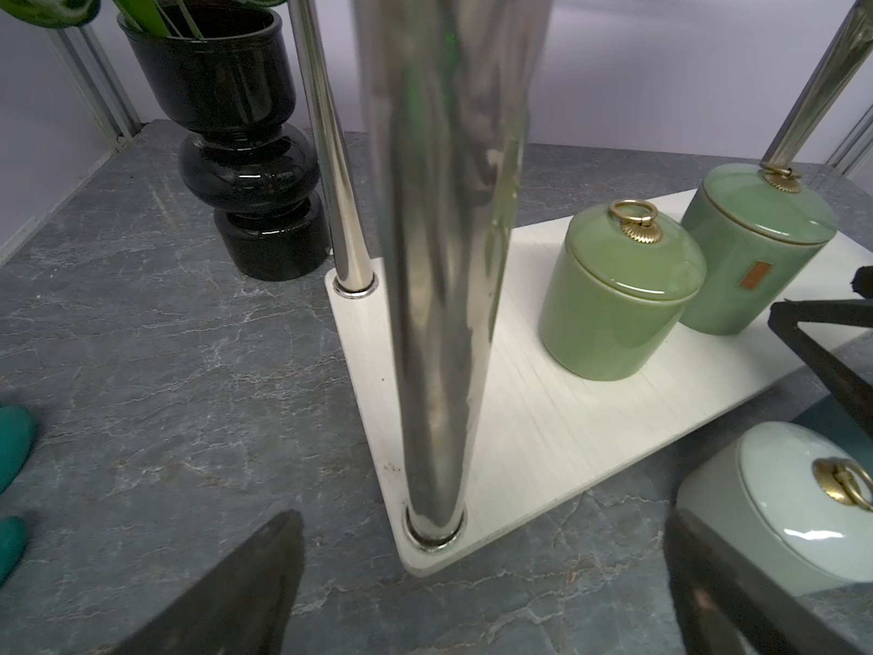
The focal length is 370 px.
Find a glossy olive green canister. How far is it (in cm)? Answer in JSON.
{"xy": [625, 283], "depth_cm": 17.8}
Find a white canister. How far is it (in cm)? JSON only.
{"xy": [795, 506], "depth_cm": 17.5}
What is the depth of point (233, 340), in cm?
29.9
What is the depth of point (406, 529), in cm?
16.7
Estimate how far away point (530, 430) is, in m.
0.21
